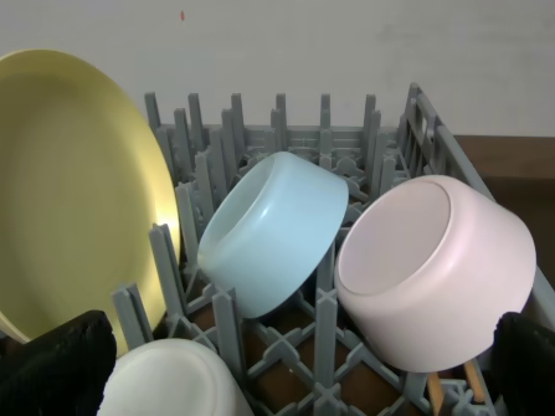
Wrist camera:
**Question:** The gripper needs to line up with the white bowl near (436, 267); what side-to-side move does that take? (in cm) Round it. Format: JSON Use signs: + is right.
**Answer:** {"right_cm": 7}

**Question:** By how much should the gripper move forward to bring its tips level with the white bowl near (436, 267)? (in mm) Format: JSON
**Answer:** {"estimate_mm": 87}

